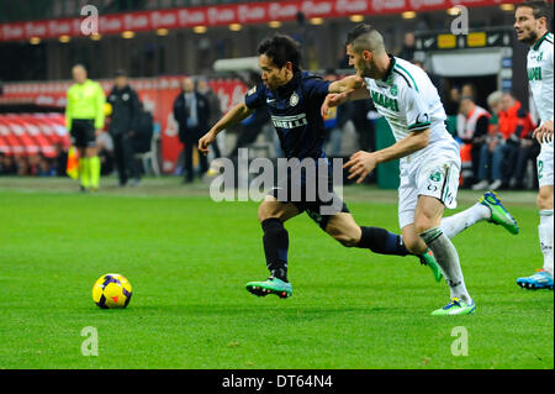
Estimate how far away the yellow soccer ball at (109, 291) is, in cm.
906.2
